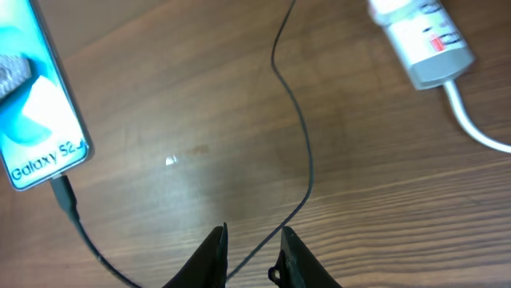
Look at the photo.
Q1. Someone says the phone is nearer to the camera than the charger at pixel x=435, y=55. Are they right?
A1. yes

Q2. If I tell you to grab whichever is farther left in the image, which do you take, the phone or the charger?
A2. the phone

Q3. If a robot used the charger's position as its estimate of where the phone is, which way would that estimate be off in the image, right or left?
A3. right

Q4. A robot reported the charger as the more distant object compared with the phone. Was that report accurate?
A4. yes

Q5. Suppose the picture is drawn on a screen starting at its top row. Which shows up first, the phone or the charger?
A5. the charger

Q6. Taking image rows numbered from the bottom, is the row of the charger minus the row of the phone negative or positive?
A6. positive

